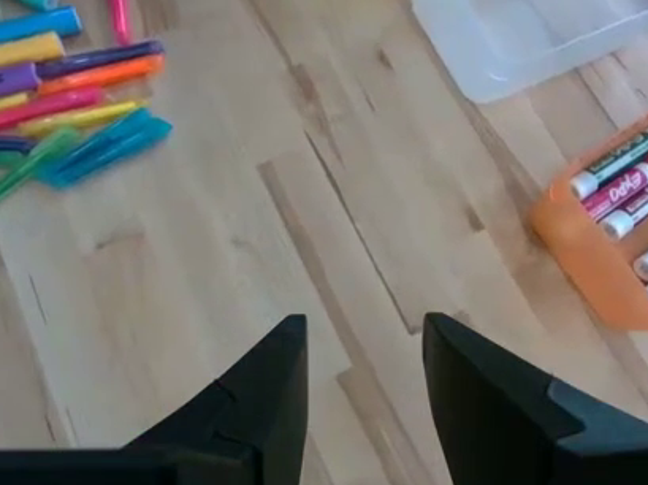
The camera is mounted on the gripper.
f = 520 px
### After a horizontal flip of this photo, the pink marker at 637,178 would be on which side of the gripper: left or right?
Left

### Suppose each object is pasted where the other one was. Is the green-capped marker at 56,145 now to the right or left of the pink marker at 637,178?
Right

